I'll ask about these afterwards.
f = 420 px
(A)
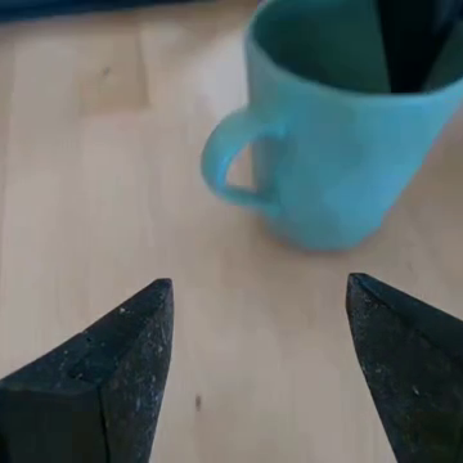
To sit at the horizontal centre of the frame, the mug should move left.
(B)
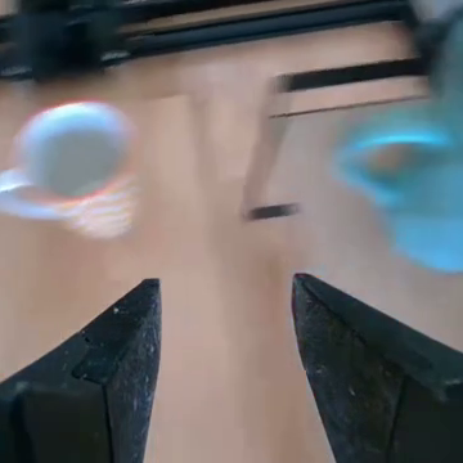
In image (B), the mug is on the left.
